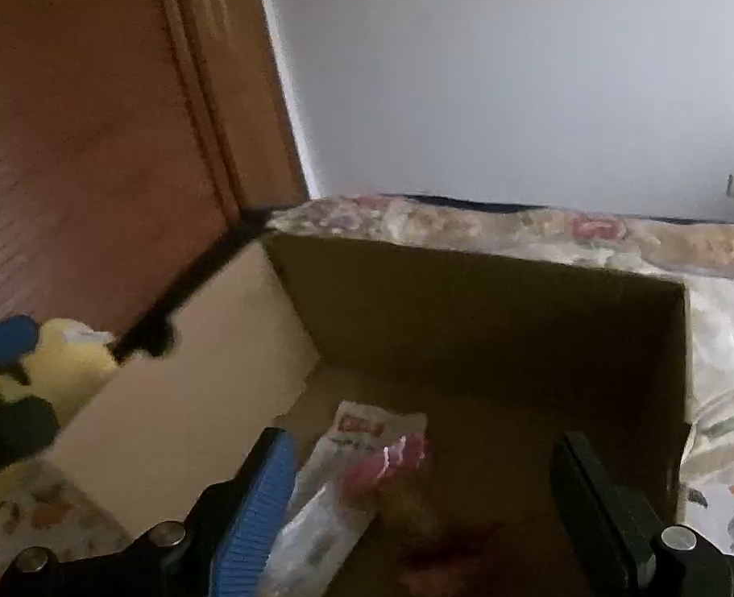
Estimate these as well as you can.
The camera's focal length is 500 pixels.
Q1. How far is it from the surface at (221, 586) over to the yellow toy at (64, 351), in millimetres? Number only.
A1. 625

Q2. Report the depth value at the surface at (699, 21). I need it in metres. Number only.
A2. 1.157

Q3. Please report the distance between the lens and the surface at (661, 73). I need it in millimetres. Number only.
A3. 1337

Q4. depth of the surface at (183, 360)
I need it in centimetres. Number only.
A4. 32.3

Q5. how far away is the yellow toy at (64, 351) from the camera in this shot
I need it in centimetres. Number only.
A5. 56.7

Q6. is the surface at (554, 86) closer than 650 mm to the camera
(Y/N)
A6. N.

